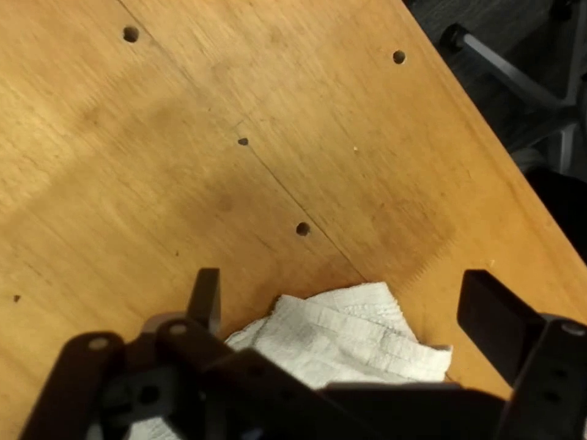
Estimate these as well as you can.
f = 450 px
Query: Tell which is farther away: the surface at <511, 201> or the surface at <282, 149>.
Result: surface at <511, 201>
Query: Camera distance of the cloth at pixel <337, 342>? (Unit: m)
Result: 0.300
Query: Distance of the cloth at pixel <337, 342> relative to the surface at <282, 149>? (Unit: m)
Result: 0.132
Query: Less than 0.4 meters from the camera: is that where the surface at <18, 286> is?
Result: yes
